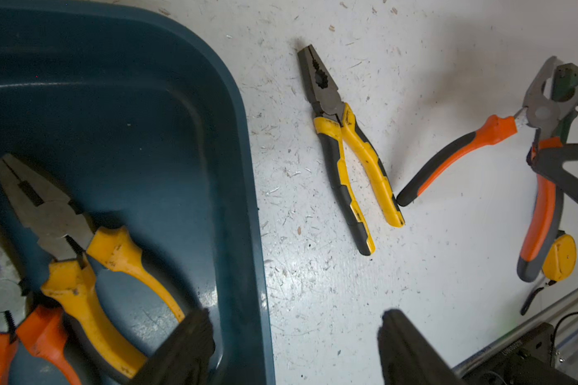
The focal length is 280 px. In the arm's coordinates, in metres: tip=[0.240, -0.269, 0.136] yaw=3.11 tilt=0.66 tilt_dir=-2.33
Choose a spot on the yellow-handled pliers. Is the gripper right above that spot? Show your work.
Yellow-handled pliers: at (70, 238)
Going straight down, the gripper lands at: (234, 256)
Error right in the picture ≈ -0.085 m
Error up in the picture ≈ 0.012 m
Picture right, in the arm's axes = (cos(yaw), sin(yaw)) = (cos(3.11), sin(3.11)) = (-1.000, 0.032)
Picture up, in the arm's axes = (-sin(yaw), cos(yaw)) = (-0.032, -1.000)
Move = error right × picture right + error up × picture up = -0.085 × (-1.000, 0.032) + 0.012 × (-0.032, -1.000) = (0.085, -0.015) m
Goal = tip + move = (0.240, -0.269) + (0.085, -0.015) = (0.325, -0.284) m
Length of the move = √(0.085² + (-0.015)²) = 0.086 m
Lined up (within 0.02 m)? 0.086 ≥ 0.02, so no
